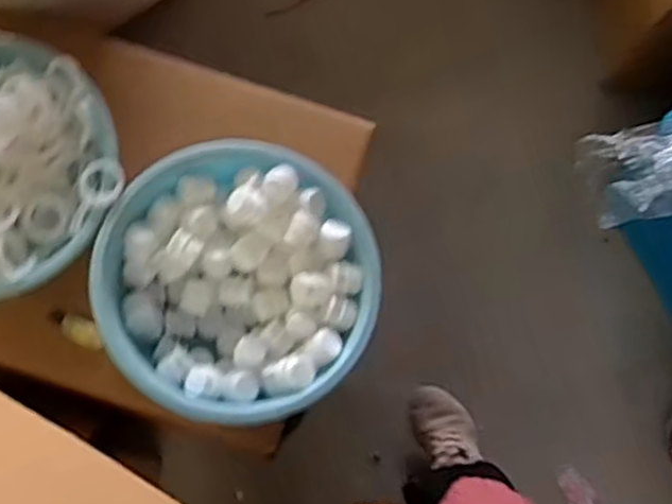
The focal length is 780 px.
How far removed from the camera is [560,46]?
6.170 ft

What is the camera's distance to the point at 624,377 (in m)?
1.792

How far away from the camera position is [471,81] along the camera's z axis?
6.734 ft

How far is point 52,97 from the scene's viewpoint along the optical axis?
0.967 meters

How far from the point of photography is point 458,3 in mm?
1982

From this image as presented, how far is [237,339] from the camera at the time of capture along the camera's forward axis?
104.8 cm

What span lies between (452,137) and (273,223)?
1216 mm

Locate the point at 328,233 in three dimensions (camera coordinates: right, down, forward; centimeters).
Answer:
(-1.2, -2.3, 103.4)

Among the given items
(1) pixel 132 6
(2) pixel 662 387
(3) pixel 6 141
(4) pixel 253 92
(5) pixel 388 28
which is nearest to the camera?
(3) pixel 6 141

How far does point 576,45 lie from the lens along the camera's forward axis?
6.076ft

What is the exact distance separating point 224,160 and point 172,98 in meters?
0.250

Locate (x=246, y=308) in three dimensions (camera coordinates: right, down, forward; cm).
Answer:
(-12.3, 7.7, 104.4)

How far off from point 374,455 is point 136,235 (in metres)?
0.596

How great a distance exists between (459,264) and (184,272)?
1.350 m

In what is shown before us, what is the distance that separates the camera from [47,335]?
1040 millimetres

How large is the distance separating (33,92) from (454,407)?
81.9cm

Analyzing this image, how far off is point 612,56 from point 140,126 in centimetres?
107.6

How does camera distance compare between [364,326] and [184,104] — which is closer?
[364,326]

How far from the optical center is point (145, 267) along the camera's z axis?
1.014 meters

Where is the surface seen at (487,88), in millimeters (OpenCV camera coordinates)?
(375, -412, 2045)

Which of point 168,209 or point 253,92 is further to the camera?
point 253,92

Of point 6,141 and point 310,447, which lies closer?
point 6,141

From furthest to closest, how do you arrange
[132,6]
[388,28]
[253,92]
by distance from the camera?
[388,28] > [132,6] > [253,92]
